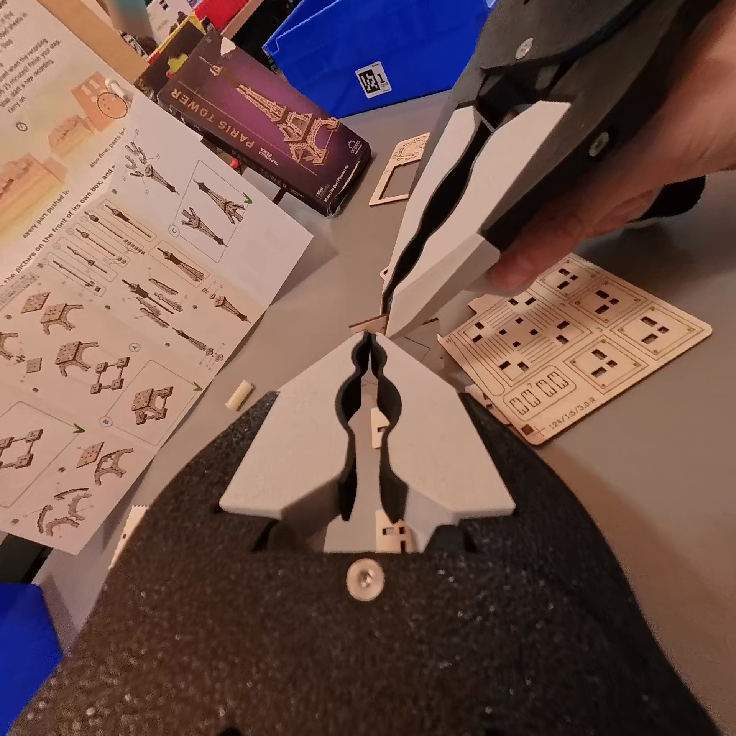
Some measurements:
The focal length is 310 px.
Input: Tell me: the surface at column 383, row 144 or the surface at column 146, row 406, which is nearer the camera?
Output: the surface at column 146, row 406
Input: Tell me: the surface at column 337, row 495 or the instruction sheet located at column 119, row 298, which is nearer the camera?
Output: the surface at column 337, row 495
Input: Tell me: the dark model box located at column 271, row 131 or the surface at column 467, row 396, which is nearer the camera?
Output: the surface at column 467, row 396
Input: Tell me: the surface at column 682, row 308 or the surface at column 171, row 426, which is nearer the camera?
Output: the surface at column 682, row 308
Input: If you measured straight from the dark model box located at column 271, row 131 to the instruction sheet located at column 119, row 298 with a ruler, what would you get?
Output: approx. 0.214 metres
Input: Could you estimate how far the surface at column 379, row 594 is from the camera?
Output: approx. 0.049 metres
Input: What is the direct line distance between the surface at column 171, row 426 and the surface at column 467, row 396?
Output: approx. 0.288 metres
